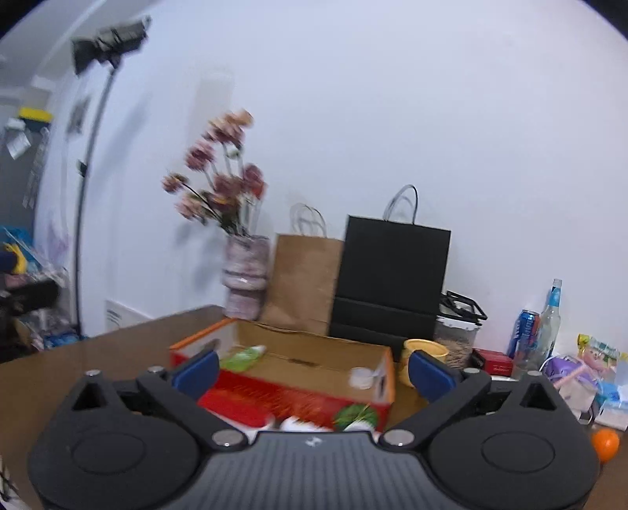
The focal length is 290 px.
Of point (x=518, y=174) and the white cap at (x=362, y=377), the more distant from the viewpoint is point (x=518, y=174).
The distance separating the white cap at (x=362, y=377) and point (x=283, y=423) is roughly 211 millimetres.
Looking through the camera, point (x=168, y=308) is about 1064 millimetres away.
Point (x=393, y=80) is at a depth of 690 millimetres.
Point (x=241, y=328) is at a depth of 613 millimetres.
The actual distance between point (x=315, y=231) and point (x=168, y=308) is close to 685 millimetres.
